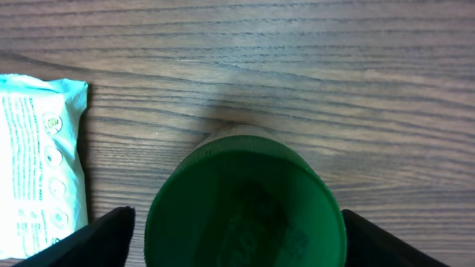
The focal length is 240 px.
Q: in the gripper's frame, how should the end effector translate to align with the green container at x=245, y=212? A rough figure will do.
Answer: right: 0cm and up: 2cm
